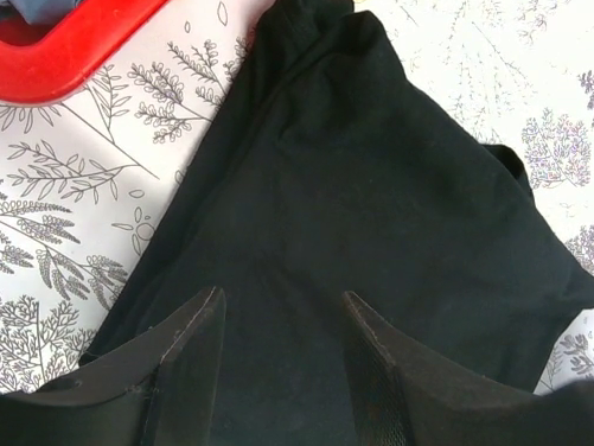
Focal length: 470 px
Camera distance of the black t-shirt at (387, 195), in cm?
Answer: 26 centimetres
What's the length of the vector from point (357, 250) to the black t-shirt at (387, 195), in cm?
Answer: 4 centimetres
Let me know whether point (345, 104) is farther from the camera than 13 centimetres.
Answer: Yes
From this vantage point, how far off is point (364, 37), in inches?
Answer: 9 inches
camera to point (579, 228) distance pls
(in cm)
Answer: 33 centimetres
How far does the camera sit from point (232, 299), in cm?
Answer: 23 centimetres
